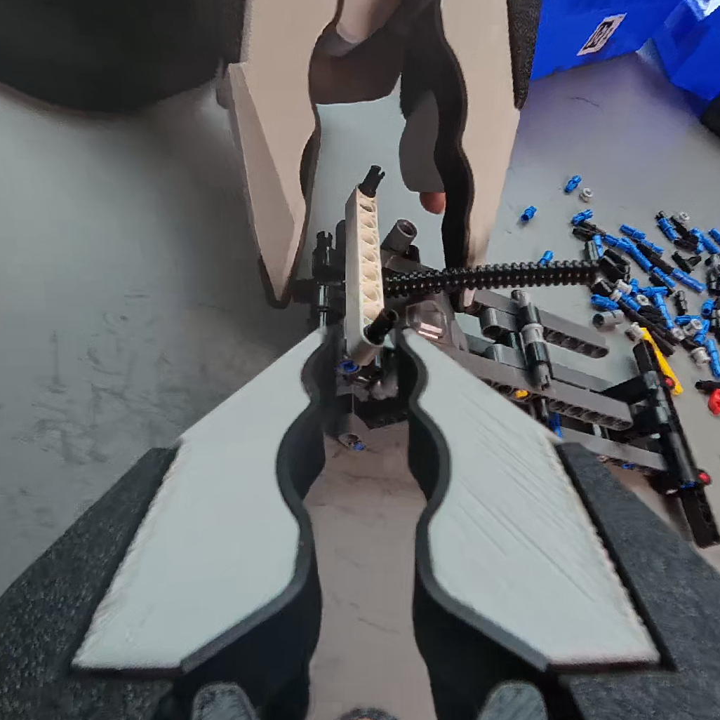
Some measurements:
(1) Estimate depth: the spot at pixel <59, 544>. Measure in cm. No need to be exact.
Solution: Approx. 8 cm.
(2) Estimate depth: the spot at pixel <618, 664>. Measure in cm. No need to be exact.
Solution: Approx. 6 cm.
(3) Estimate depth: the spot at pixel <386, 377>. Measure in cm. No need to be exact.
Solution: Approx. 17 cm.
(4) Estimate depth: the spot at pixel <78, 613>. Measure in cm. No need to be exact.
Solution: Approx. 7 cm.
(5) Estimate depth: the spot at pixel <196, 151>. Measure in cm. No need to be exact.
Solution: Approx. 26 cm.
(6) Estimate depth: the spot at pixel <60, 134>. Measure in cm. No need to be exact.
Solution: Approx. 24 cm.
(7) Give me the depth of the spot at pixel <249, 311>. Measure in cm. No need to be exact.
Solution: Approx. 22 cm.
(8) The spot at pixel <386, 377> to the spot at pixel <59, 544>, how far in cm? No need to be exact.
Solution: Approx. 10 cm.
